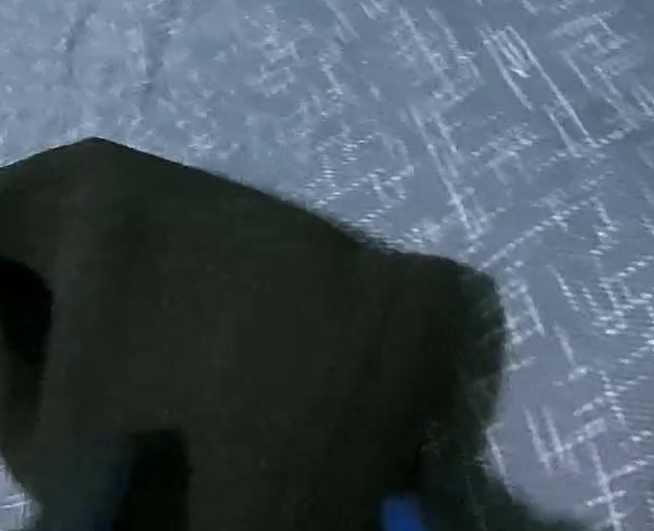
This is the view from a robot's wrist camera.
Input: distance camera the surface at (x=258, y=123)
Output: 7.8 in
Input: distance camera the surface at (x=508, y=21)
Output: 6.2 in
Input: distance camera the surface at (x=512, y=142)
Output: 5.6 in
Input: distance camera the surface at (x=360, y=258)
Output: 5.3 in
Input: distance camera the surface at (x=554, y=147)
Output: 5.4 in
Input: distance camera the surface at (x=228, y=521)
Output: 4.4 in
